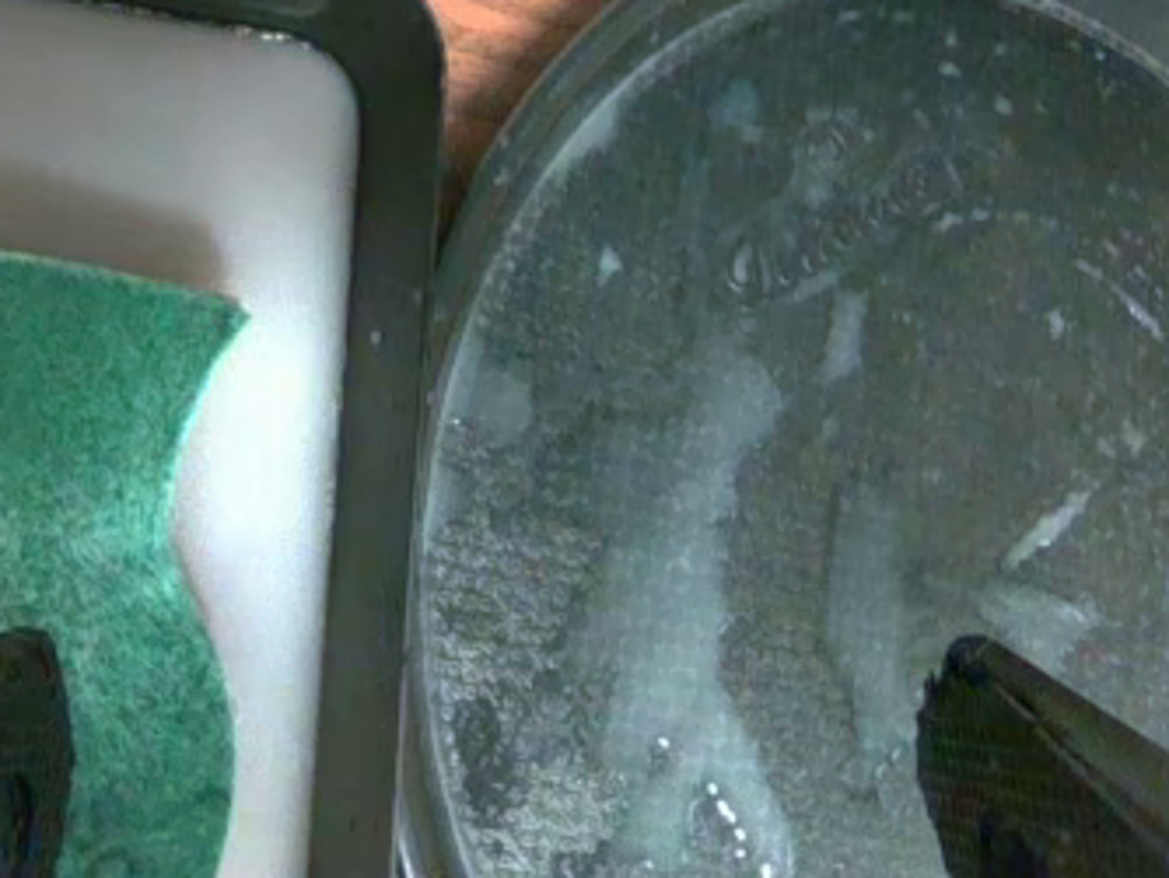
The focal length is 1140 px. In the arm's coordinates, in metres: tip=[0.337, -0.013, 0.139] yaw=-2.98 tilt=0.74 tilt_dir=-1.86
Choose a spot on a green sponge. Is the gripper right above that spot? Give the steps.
Green sponge: pixel (12, 365)
Going straight down, the gripper lands at: (230, 593)
Error right in the picture ~ -0.042 m
Error up in the picture ~ 0.039 m
Picture right, in the arm's axes = (cos(yaw), sin(yaw)) = (cos(-2.98), sin(-2.98)) = (-0.987, -0.161)
Picture up, in the arm's axes = (-sin(yaw), cos(yaw)) = (0.161, -0.987)
Move = error right * picture right + error up * picture up = -0.042 * (-0.987, -0.161) + 0.039 * (0.161, -0.987) = (0.048, -0.032) m
Goal = tip + move = (0.337, -0.013) + (0.048, -0.032) = (0.385, -0.045) m
Distance to move = sqrt(0.048**2 + (-0.032)**2) = 0.058 m
Lined up (within 0.02 m)? 0.058 >= 0.02, so no
